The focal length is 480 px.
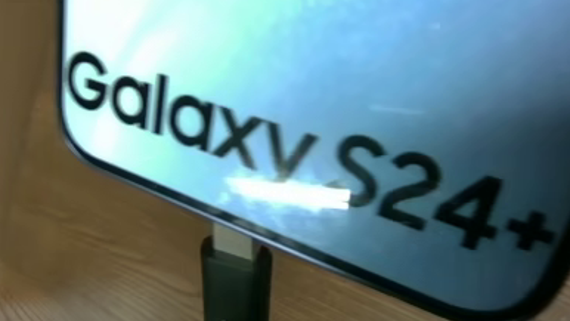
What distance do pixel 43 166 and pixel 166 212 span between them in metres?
0.298

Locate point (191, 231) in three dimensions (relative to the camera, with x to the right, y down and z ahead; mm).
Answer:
(-102, 77, 513)

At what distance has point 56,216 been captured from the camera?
66.8 centimetres

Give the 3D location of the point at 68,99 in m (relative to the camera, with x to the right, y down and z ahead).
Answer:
(-0.034, -0.010, 0.074)

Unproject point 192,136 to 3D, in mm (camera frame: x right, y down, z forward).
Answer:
(-13, -3, 67)

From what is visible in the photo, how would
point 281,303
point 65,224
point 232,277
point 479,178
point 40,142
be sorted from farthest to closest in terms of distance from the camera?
point 40,142 > point 65,224 > point 281,303 > point 232,277 > point 479,178

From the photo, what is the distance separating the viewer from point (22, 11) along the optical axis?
2.278 feet

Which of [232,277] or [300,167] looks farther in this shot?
[232,277]

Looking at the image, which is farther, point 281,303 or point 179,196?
point 281,303

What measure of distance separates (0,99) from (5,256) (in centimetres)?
25.2

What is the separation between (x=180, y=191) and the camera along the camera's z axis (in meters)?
0.071

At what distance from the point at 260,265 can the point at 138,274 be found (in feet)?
1.667

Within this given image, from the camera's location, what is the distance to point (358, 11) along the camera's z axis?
5.6 centimetres

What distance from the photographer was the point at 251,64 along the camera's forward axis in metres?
0.062

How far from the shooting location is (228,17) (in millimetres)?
62

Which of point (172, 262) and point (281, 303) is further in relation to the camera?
point (172, 262)

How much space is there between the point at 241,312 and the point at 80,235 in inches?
24.13

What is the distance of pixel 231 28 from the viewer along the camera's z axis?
0.062 metres

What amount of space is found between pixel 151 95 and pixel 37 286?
2.356ft

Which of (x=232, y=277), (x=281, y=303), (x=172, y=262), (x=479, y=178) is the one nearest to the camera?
(x=479, y=178)

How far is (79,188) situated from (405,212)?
2.175 ft

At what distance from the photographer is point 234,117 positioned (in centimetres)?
6.4

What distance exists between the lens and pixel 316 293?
16.35 inches
